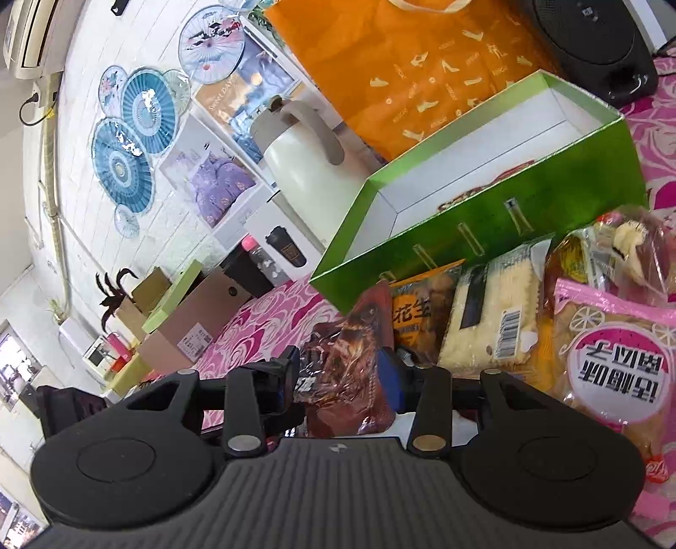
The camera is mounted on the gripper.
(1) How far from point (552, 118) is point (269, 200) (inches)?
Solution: 17.1 inches
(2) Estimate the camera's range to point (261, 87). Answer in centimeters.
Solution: 47.0 centimeters
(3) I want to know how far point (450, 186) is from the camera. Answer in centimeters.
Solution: 37.4 centimeters
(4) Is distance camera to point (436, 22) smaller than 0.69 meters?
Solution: yes
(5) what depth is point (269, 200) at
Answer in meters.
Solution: 0.505 meters
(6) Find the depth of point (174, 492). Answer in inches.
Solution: 1.5 inches
